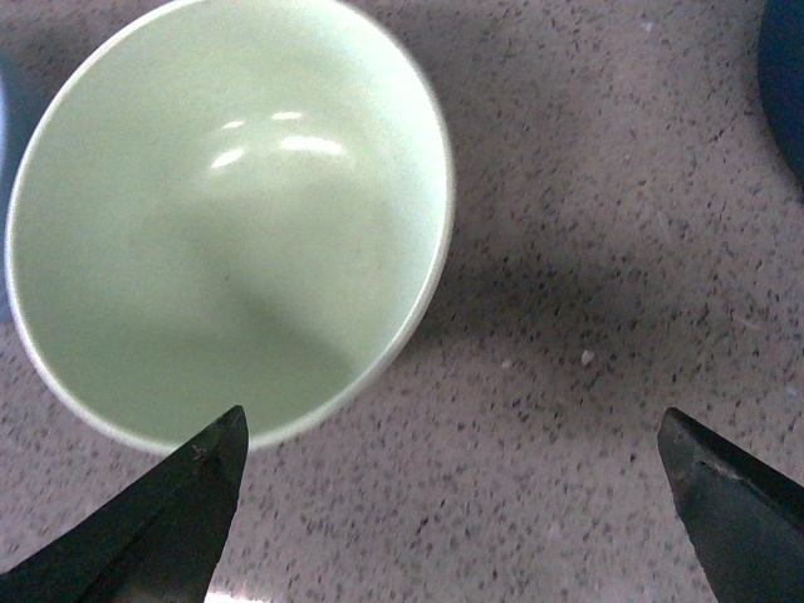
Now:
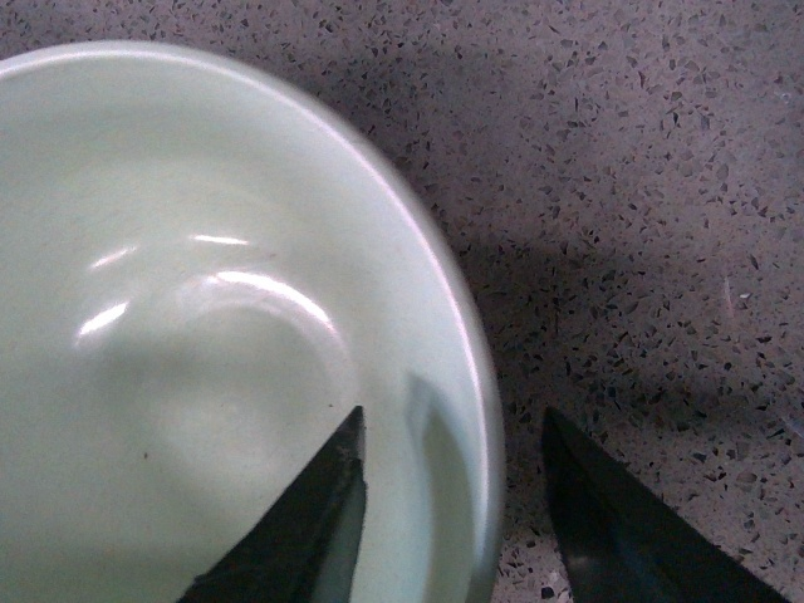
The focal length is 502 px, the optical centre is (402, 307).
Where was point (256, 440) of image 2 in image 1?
[302, 275]
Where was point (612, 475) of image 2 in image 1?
on the gripper
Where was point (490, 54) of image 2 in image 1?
[449, 12]
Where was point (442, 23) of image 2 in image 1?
out of view
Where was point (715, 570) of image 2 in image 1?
on the gripper
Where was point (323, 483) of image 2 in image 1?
on the gripper
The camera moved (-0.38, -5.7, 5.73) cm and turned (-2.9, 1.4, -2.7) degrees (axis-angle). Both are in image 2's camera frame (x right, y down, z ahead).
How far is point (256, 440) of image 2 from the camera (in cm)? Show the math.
Match in image 1: (302, 275)
Lens distortion: small
Corrected for the turn = (302, 275) rotated by (2.9, -1.4, 2.7) degrees = (291, 244)
Parallax in y = 244 - 440 = -196 px
Pixels from centre = 244 - 307 = -63 px
Depth = (focal length · move down - pixels from centre · move ahead) / parallax = (502 · (-5.7) - (-63) · 5.73) / (-196) = (-2861.4 - (-360.99)) / (-196) = -2500.41 / (-196) = 12.8 cm
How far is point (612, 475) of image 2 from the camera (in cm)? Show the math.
Match in image 1: it moves with the camera, so can't triangulate
Depth ≈ 7.8 cm
